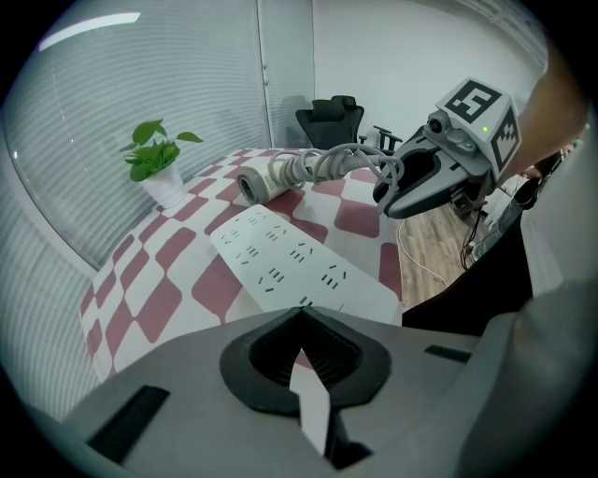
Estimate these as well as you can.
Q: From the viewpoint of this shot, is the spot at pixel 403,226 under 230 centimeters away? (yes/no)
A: Yes.
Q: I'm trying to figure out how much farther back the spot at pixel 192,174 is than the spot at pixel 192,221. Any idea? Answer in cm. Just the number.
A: 19.8
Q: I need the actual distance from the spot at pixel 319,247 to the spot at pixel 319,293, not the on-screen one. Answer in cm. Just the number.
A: 5.0
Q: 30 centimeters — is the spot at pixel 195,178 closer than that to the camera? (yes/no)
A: No.
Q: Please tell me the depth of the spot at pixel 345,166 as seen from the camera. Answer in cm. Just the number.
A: 16.0
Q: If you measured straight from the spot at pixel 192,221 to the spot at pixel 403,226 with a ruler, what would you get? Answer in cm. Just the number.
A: 162.1
